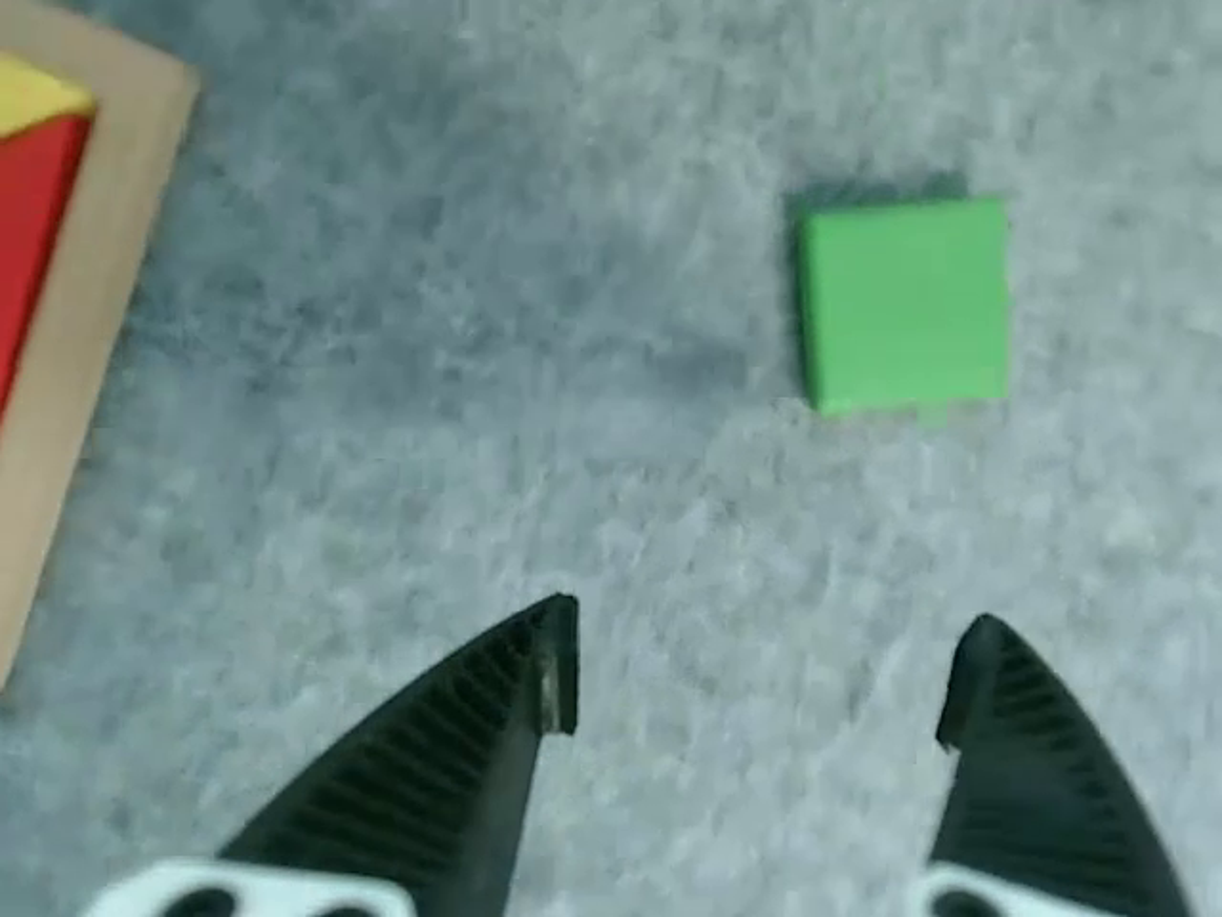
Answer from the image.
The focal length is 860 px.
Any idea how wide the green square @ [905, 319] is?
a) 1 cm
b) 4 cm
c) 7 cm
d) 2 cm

b

